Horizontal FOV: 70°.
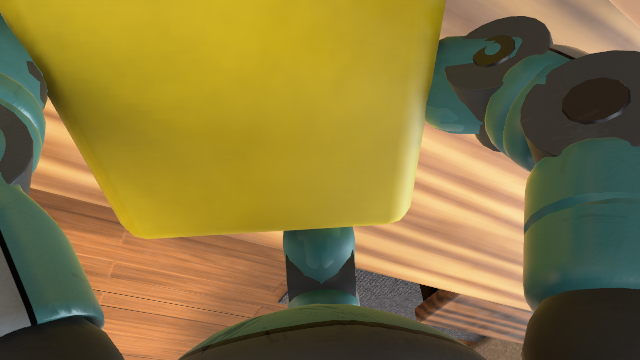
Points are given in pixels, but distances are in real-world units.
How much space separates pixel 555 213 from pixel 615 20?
1.576ft

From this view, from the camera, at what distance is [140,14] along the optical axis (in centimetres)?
8.2

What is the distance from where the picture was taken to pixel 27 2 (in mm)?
79

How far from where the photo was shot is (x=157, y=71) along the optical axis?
0.296ft

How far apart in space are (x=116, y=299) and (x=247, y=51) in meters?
2.458

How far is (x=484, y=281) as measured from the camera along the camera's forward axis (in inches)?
31.19

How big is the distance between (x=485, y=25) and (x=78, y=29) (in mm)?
82

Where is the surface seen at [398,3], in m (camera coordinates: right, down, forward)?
(0.014, -0.032, 0.083)

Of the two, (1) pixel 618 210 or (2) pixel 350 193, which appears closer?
(1) pixel 618 210

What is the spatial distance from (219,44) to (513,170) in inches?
22.48

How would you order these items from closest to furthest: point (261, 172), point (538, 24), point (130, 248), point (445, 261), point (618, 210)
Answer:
point (618, 210) → point (538, 24) → point (261, 172) → point (445, 261) → point (130, 248)

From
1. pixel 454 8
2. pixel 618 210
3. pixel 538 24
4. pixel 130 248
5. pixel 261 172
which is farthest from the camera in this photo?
pixel 130 248

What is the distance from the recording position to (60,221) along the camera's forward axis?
5.908 feet

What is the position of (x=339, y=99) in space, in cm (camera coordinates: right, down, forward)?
(0.4, -1.7, 9.7)

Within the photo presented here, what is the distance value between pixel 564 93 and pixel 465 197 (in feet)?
1.872

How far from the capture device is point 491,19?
0.434m

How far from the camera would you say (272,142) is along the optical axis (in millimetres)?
105

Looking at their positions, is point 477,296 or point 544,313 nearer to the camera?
point 544,313

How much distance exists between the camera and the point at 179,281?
7.115 feet

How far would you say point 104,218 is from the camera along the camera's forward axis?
1.804 m

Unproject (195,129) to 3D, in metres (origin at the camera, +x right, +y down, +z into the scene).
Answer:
(-0.028, -0.011, 0.101)

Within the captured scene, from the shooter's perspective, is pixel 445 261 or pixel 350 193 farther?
pixel 445 261
